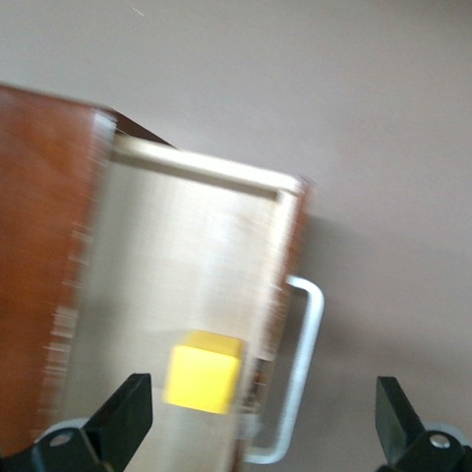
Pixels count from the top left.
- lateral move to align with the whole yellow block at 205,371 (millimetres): 57 to the left
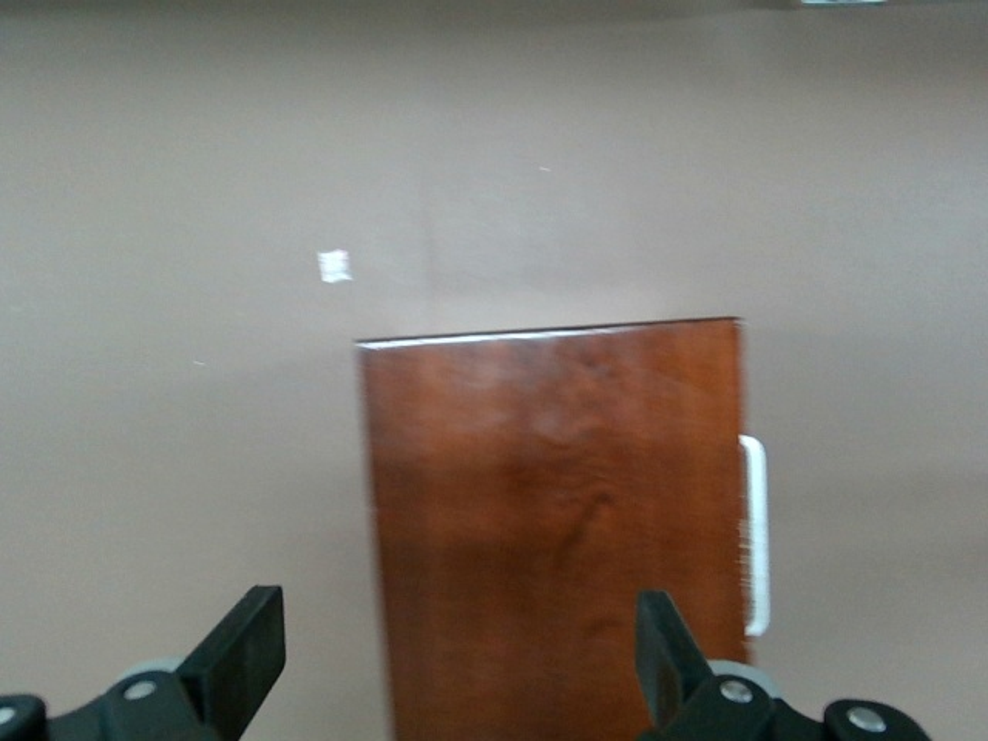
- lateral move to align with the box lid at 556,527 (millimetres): 49 to the right
